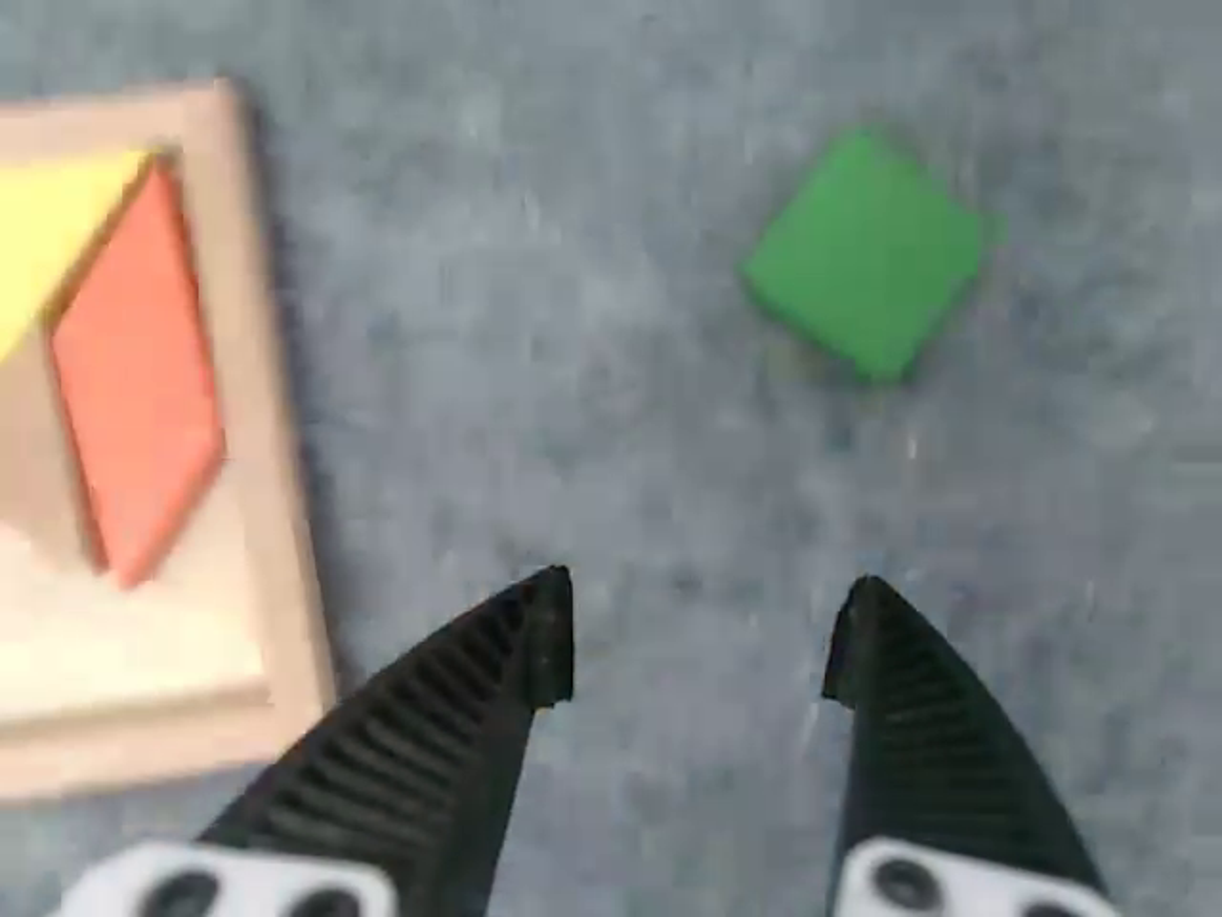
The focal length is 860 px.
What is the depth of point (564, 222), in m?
0.167
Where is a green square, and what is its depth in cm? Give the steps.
Pixel: (871, 249)
Opposite edges: (808, 337), (930, 172)
Span in pixels = √((930 − 808)² + (337 − 172)²) = 205 px
True span ≈ 3.8 cm
Distance = focal length × true span / span in pixels = 860 × 3.8 / 205 = 15.9 cm
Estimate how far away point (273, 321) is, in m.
0.161
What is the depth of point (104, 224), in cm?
15.4
